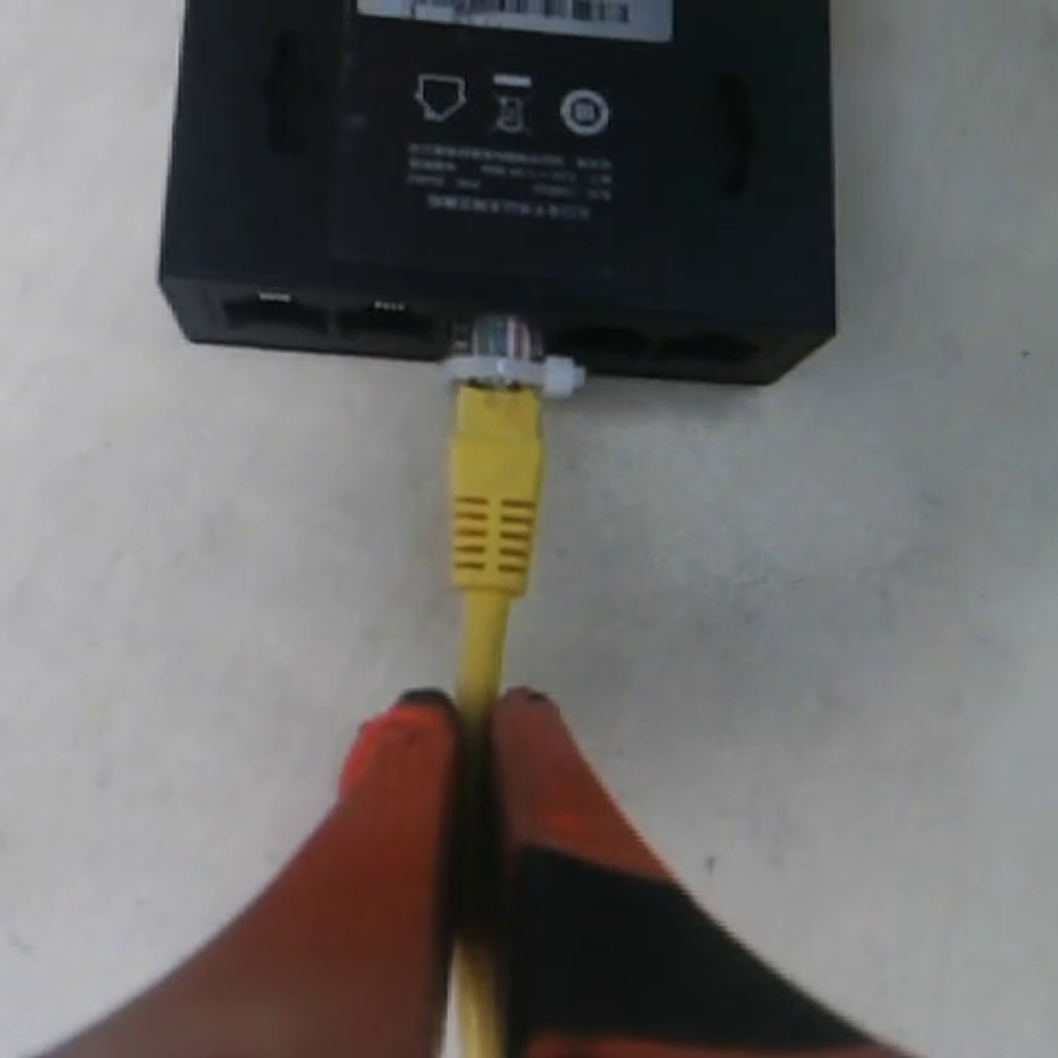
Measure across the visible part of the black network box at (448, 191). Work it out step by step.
Physical size ≈ 8.0 cm
Edges: (170, 191), (832, 191)
Apparent size = 832 - 170 = 662 px
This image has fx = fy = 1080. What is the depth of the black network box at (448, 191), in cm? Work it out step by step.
Distance from the camera = focal length · physical size / apparent size = 1080 · 8.0 / 662 = 13.1 cm
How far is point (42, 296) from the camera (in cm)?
15.1
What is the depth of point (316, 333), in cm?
13.9
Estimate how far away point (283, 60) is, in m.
0.131
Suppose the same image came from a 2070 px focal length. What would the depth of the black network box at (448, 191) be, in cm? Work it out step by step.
Distance from the camera = focal length · physical size / apparent size = 2070 · 8.0 / 662 = 25.0 cm
